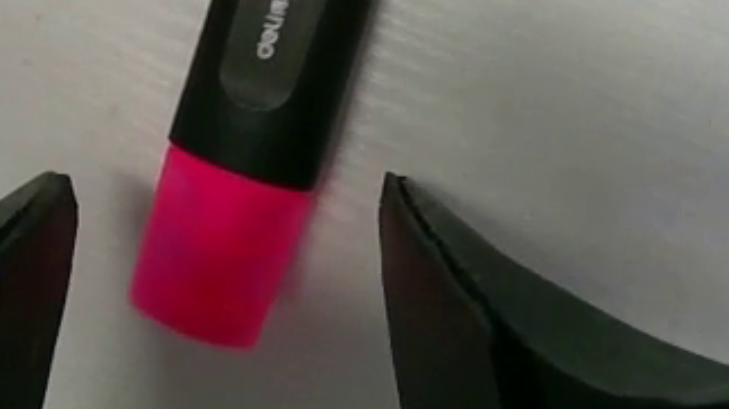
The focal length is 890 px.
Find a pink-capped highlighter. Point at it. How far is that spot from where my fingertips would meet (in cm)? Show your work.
Where the fingertips would meet: at (225, 195), depth ≈ 14.9 cm
Pink-capped highlighter: at (269, 77), depth ≈ 14.6 cm
Forward = object depth − fingertip depth = 14.6 − 14.9 = -0.3 cm
Right of the fingertips ≈ 0.7 cm
Down from the fingertips ≈ -2.0 cm
Distance = √(forward² + right² + down²) = √((-0.3)² + 0.7² + (-2.0)²) = 2.1 cm
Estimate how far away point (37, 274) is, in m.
0.125
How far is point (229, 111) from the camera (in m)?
0.148
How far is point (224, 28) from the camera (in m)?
0.148
